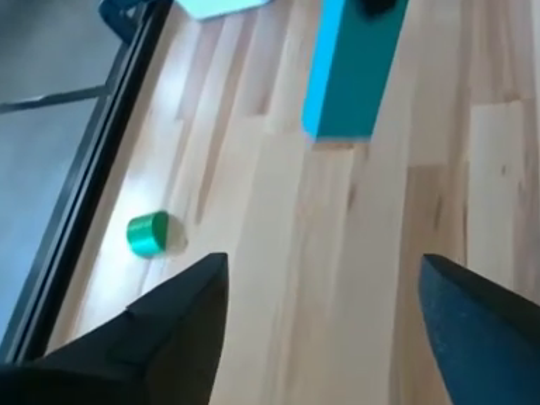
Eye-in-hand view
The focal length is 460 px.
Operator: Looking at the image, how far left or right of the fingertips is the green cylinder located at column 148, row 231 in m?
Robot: left 0.137
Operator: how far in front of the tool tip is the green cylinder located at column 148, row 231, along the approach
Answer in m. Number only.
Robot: 0.274
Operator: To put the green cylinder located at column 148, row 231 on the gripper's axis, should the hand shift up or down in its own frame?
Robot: down
